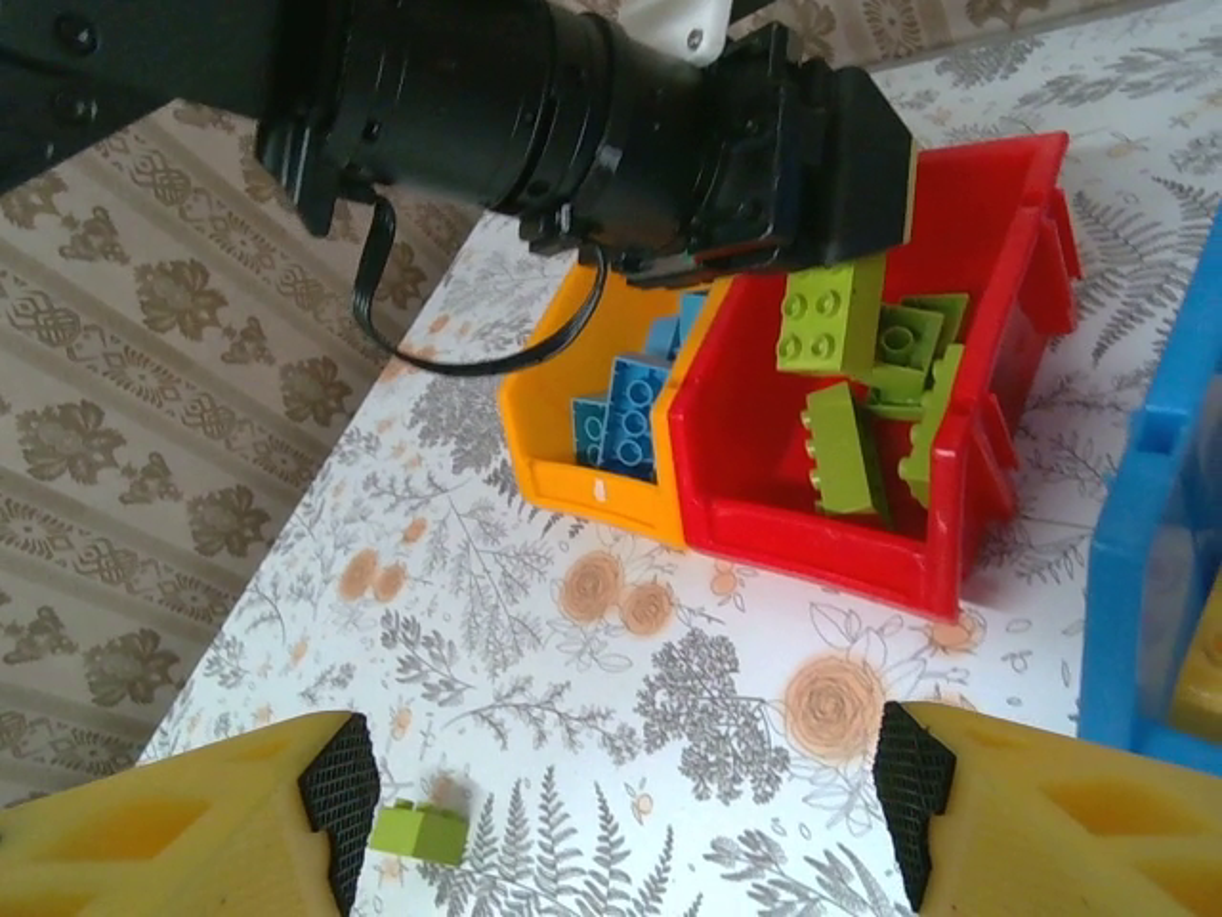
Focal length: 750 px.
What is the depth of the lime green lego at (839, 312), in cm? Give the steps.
Physical size ≈ 3.6 cm
Opposite edges: (781, 306), (876, 316)
Size in pixels = √((876 - 781)² + (316 - 306)²) = 96 px
Depth = focal length × physical size / size in pixels = 750 × 3.6 / 96 = 28.1 cm
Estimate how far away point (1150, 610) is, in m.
0.17
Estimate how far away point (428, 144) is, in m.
0.17
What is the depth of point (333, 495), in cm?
61.3
